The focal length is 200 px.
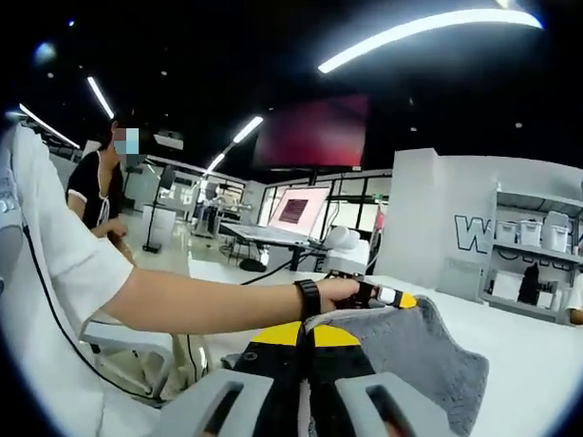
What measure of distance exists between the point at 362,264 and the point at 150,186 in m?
6.88

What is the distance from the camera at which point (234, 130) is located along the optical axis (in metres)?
3.84

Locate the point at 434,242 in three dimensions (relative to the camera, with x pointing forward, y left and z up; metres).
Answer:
(2.165, -1.897, -0.294)

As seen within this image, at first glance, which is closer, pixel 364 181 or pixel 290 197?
pixel 290 197

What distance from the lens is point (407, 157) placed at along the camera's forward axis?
2.68 metres

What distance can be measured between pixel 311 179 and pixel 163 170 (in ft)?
9.93

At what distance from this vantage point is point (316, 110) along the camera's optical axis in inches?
32.02

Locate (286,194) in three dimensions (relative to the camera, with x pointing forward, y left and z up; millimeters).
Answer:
(1036, 27, 125)

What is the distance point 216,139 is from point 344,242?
490.6 cm

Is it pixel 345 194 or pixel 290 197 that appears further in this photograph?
pixel 345 194

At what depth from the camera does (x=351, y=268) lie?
0.29 metres

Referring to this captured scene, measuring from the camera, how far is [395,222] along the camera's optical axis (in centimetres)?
267.9

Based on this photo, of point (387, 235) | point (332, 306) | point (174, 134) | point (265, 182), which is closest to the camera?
point (332, 306)

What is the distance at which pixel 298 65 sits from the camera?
189.7cm

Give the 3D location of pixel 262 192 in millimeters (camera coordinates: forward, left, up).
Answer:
(5784, 843, 764)

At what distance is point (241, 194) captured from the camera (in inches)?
226.75

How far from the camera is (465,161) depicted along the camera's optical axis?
204.9 centimetres

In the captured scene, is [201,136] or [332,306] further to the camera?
[201,136]

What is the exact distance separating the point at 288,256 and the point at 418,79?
2.86 m

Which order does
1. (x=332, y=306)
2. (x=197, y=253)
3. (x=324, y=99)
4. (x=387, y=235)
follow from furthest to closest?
(x=197, y=253), (x=387, y=235), (x=324, y=99), (x=332, y=306)

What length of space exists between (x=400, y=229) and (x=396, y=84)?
1.99 m

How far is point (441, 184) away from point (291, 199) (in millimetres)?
2621

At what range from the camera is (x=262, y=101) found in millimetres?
2759
